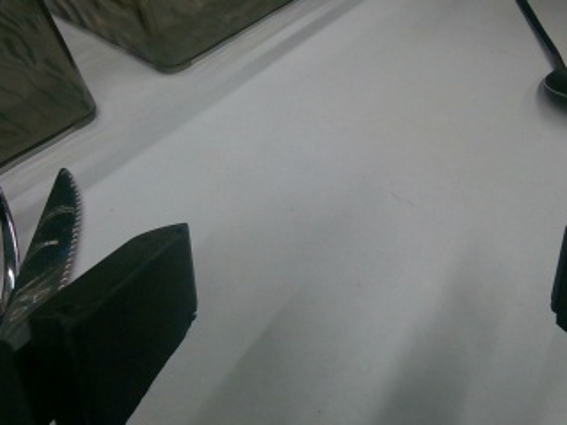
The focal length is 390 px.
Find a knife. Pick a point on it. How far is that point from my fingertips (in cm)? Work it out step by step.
Where the fingertips would meet: at (371, 238), depth ≈ 11.4 cm
Knife: at (41, 278), depth ≈ 12.4 cm
Forward = object depth - fingertip depth = 12.4 - 11.4 = 1.0 cm
Right of the fingertips ≈ -10.6 cm
Down from the fingertips ≈ 1.4 cm
Distance = sqrt(forward^2 + right^2 + down^2) = sqrt(1.0^2 + (-10.6)^2 + 1.4^2) = 10.7 cm
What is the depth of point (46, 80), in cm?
14.7
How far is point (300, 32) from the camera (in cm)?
22.4
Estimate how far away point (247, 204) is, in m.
0.150
